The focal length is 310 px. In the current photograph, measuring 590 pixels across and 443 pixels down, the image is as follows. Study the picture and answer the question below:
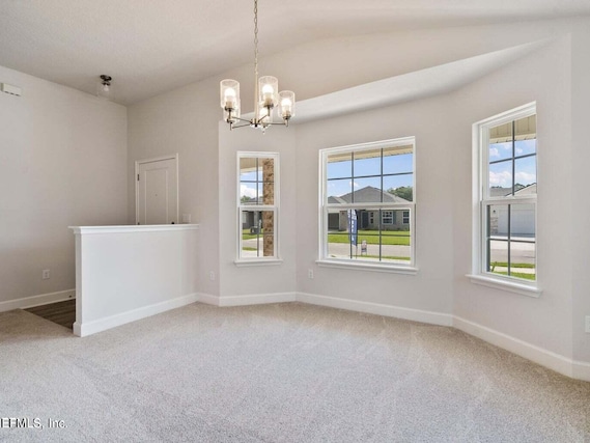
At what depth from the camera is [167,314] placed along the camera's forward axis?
3.59m

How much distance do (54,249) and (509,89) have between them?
5.55m

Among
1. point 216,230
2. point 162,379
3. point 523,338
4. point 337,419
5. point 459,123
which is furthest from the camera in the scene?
point 216,230

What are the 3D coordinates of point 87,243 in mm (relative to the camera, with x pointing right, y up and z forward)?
(-2010, -211, 2917)

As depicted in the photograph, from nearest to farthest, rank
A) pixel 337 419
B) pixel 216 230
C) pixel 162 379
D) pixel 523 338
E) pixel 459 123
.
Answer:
pixel 337 419 < pixel 162 379 < pixel 523 338 < pixel 459 123 < pixel 216 230

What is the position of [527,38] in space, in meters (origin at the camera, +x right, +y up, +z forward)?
(1.77, 1.40, 2.46)

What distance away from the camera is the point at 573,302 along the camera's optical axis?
92.5 inches

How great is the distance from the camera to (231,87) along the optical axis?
229 centimetres

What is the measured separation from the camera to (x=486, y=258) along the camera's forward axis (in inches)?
122

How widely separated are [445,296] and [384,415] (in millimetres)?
1931

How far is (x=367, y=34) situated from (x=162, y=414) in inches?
139

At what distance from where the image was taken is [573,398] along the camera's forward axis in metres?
2.06

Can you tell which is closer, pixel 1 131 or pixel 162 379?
pixel 162 379

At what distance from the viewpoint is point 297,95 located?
11.2ft

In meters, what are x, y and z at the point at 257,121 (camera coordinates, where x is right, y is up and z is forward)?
(-0.29, 0.76, 2.35)

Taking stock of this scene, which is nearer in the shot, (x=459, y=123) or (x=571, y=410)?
(x=571, y=410)

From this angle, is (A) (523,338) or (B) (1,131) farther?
(B) (1,131)

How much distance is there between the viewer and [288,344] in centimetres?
280

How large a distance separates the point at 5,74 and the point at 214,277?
356cm

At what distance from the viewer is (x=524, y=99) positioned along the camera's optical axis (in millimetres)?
2644

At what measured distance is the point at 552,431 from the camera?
5.73 feet

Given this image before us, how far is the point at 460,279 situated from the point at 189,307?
124 inches

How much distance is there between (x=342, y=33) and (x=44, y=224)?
4385mm
